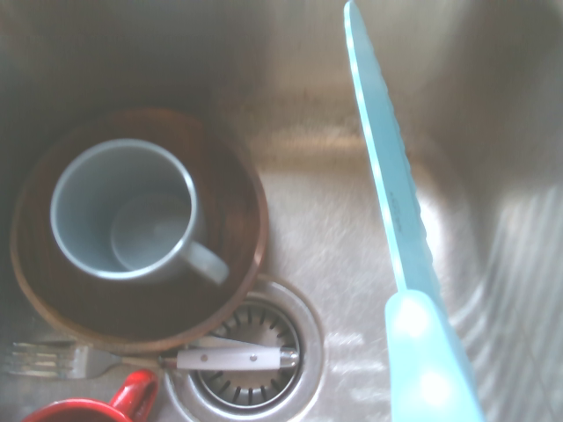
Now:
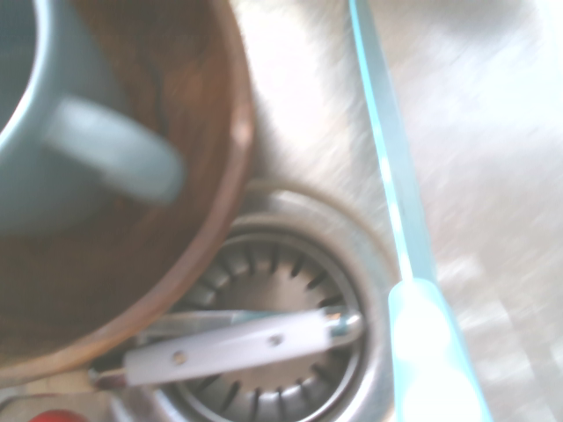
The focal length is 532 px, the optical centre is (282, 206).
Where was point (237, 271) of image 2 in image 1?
[241, 319]
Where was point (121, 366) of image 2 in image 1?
[176, 357]
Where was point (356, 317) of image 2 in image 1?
[297, 355]
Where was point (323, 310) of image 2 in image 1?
[281, 348]
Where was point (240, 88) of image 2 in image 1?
[258, 237]
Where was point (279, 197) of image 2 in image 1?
[272, 285]
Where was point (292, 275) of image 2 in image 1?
[270, 328]
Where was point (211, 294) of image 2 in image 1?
[225, 329]
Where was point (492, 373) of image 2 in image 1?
[358, 396]
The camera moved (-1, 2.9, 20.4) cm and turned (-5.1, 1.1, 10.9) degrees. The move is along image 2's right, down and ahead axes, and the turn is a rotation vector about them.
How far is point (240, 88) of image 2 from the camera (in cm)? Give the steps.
In image 1: (258, 237)
Lens distortion: small
With the camera's turn undone = (258, 237) rotated by (5.1, -1.1, -10.9) degrees = (250, 195)
Shift in y = 195 − 88 = 107 px
Pixels from centre = 195 − 206 = -11 px
Depth = (focal length × move down − pixels from centre × move ahead) ÷ shift = (532 × 2.9 − (-11) × 20.4) ÷ 107 = (1542.8 − (-224.4)) ÷ 107 = 1767.2 ÷ 107 = 16.5 cm
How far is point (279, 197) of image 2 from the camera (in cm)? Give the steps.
In image 1: (272, 285)
Lens distortion: small
With the camera's turn undone = (272, 285) rotated by (5.1, -1.1, -10.9) degrees = (272, 239)
Shift in y = 239 − 197 = 42 px
Pixels from centre = 239 − 206 = 33 px
Depth = (focal length × move down − pixels from centre × move ahead) ÷ shift = (532 × 2.9 − 33 × 20.4) ÷ 42 = (1542.8 − 673.2) ÷ 42 = 869.6 ÷ 42 = 20.7 cm
